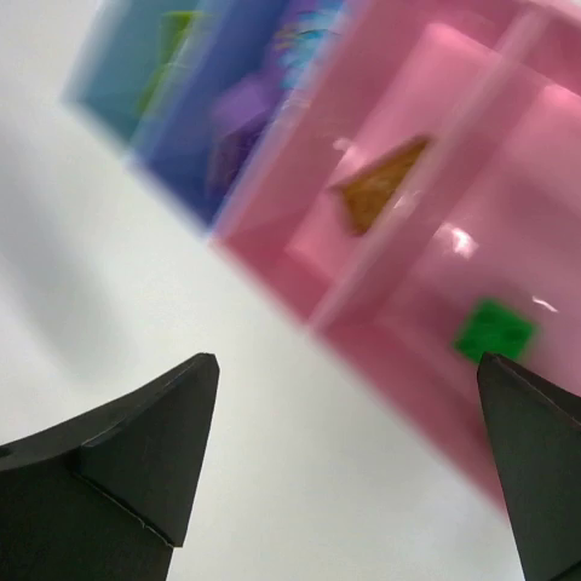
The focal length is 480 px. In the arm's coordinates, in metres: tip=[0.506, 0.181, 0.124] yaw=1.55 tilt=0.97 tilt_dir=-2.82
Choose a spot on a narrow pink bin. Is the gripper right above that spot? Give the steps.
Narrow pink bin: at (404, 65)
Where the gripper would land: (452, 341)
Error right in the image ≈ -0.018 m
Error up in the image ≈ 0.151 m
Image right, in the arm's axes = (cos(yaw), sin(yaw)) = (cos(1.55), sin(1.55)) = (0.021, 1.000)
Image up, in the arm's axes = (-sin(yaw), cos(yaw)) = (-1.000, 0.021)
Move = error right × image right + error up × image up = -0.018 × (0.021, 1.000) + 0.151 × (-1.000, 0.021) = (-0.151, -0.015) m
Target = tip + move = (0.506, 0.181) + (-0.151, -0.015) = (0.355, 0.166) m
Distance to move = √((-0.151)² + (-0.015)²) = 0.152 m
Lined up (within 0.02 m)? 0.152 ≥ 0.02, so no
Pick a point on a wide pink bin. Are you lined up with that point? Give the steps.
Wide pink bin: at (569, 199)
Where the gripper would land: (452, 341)
Error right in the image ≈ 0.062 m
Error up in the image ≈ 0.072 m
Image right, in the arm's axes = (cos(yaw), sin(yaw)) = (cos(1.55), sin(1.55)) = (0.021, 1.000)
Image up, in the arm's axes = (-sin(yaw), cos(yaw)) = (-1.000, 0.021)
Move = error right × image right + error up × image up = 0.062 × (0.021, 1.000) + 0.072 × (-1.000, 0.021) = (-0.071, 0.064) m
Target = tip + move = (0.506, 0.181) + (-0.071, 0.064) = (0.435, 0.245) m
Distance to move = √((-0.071)² + 0.064²) = 0.096 m
Lined up (within 0.02 m)? 0.096 ≥ 0.02, so no
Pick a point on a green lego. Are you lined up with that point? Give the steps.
Green lego: at (494, 329)
Where the gripper would land: (452, 341)
Error right in the image ≈ 0.027 m
Error up in the image ≈ 0.007 m
Image right, in the arm's axes = (cos(yaw), sin(yaw)) = (cos(1.55), sin(1.55)) = (0.021, 1.000)
Image up, in the arm's axes = (-sin(yaw), cos(yaw)) = (-1.000, 0.021)
Move = error right × image right + error up × image up = 0.027 × (0.021, 1.000) + 0.007 × (-1.000, 0.021) = (-0.006, 0.027) m
Target = tip + move = (0.506, 0.181) + (-0.006, 0.027) = (0.500, 0.208) m
Distance to move = √((-0.006)² + 0.027²) = 0.028 m
Lined up (within 0.02 m)? 0.028 ≥ 0.02, so no
